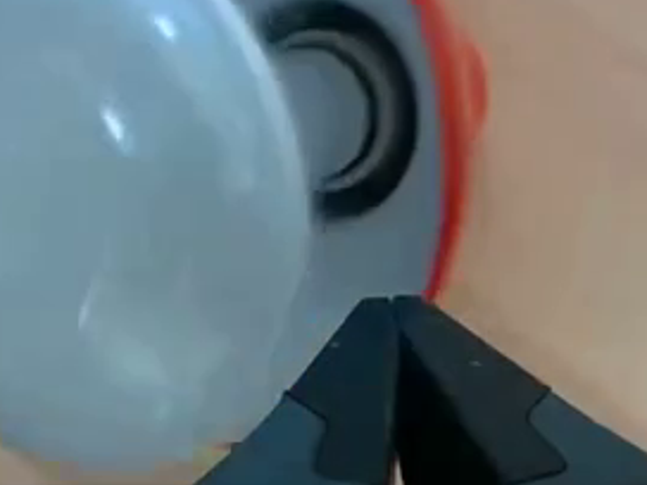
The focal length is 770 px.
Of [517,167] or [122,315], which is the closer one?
[122,315]

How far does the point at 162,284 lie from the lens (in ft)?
0.41

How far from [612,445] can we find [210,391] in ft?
0.26

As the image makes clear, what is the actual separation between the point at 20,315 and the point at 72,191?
2.4 centimetres

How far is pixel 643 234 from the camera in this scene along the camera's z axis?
0.24 m

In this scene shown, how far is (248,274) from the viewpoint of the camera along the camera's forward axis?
0.12 m

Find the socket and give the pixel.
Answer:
(343,110)

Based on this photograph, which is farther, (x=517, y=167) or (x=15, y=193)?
(x=517, y=167)

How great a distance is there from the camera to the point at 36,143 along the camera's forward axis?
0.12m

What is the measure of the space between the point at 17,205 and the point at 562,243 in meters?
0.17

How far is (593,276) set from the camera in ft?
0.80

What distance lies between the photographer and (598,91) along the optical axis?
0.777ft

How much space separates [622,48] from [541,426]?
7.69 inches

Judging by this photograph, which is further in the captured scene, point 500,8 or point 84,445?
point 500,8

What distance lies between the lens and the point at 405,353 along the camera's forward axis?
0.09 meters

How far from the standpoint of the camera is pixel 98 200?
0.407 ft

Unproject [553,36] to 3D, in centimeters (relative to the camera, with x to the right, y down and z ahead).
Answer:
(7.3, -6.5, 24.0)

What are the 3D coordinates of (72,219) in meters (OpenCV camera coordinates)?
(-0.041, -0.004, 0.126)
